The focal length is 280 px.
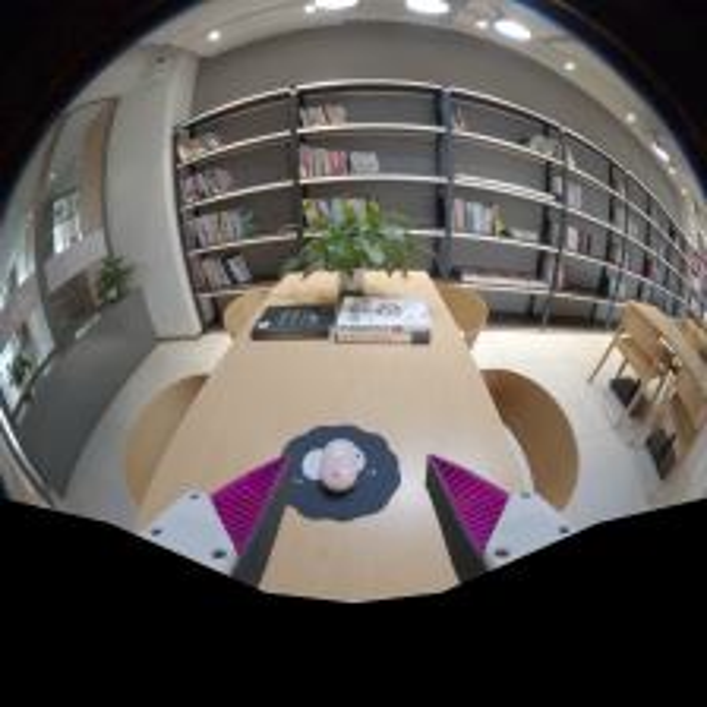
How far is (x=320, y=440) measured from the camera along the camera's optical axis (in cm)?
50.1

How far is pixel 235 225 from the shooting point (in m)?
2.005

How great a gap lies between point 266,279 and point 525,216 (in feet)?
8.158

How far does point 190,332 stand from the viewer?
2401mm

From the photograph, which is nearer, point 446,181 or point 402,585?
point 402,585

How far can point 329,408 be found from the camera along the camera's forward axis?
1.882ft

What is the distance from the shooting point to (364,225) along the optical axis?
0.863m

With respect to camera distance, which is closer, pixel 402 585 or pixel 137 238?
pixel 402 585

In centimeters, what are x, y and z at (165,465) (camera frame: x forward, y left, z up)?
(43.1, 38.7, -23.2)

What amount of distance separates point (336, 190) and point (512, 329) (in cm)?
203.4

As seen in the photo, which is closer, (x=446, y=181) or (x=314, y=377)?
(x=314, y=377)

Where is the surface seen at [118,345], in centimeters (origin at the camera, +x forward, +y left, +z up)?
(181.4, 216.1, 6.4)

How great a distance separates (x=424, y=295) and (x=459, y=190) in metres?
1.533

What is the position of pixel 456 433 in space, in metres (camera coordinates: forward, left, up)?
(0.501, -0.200, -0.159)

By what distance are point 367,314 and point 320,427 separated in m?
0.406

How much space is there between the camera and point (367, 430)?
0.518 meters

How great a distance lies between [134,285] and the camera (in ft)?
6.835

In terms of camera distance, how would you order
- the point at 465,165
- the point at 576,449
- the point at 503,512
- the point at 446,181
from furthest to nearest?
the point at 465,165
the point at 446,181
the point at 576,449
the point at 503,512

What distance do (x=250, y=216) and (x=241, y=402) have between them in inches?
81.57

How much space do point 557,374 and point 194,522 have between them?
2397 millimetres

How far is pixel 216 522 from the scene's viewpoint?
0.079 meters

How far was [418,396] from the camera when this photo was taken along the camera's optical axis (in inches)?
23.48

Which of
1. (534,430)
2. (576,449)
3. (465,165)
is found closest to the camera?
(576,449)
